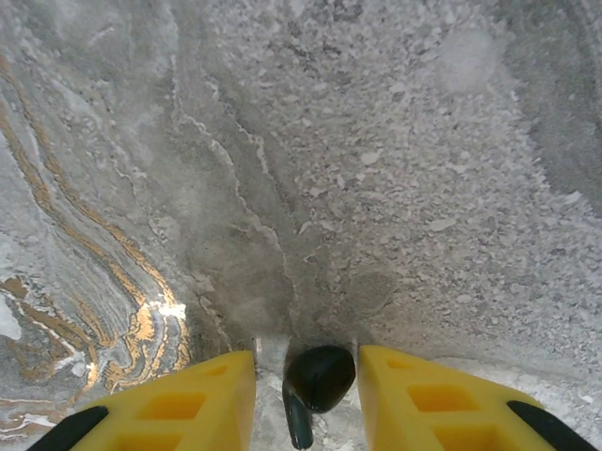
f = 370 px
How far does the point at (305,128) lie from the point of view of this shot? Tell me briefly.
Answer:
Looks like 77 mm.
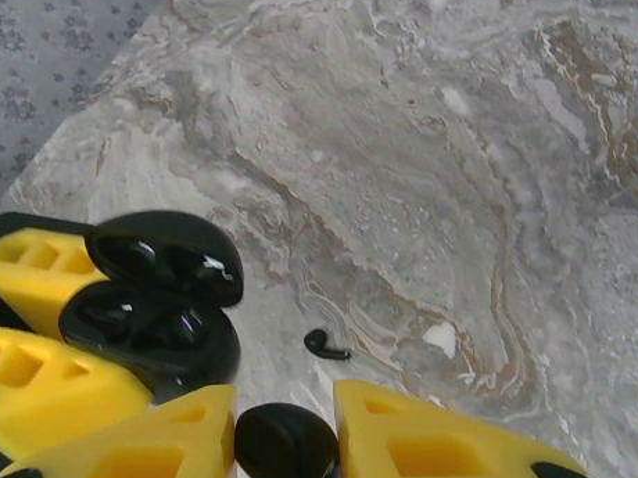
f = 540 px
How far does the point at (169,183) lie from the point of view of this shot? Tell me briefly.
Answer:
Looks like 500 mm.
